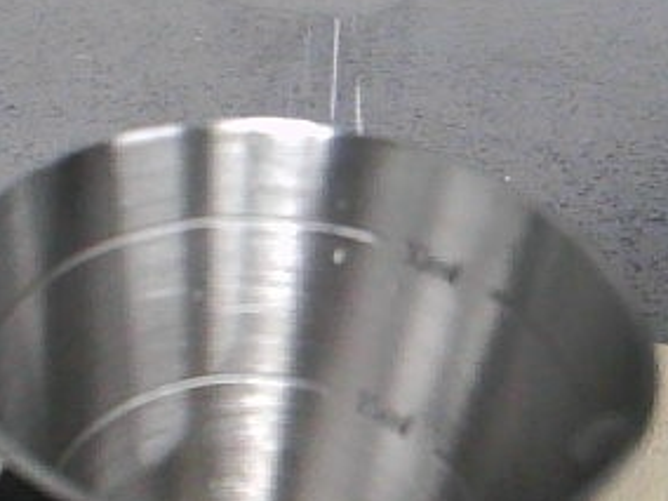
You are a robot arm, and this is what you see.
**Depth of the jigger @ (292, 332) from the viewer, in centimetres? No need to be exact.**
Close to 10 cm.

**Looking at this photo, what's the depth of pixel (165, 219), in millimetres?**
Close to 95 mm.

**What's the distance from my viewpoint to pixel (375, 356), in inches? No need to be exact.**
Maybe 4 in.

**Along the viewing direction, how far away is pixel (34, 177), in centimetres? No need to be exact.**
Around 8 cm.

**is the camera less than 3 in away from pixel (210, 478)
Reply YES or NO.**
NO

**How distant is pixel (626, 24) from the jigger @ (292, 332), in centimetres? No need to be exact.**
Around 57 cm.

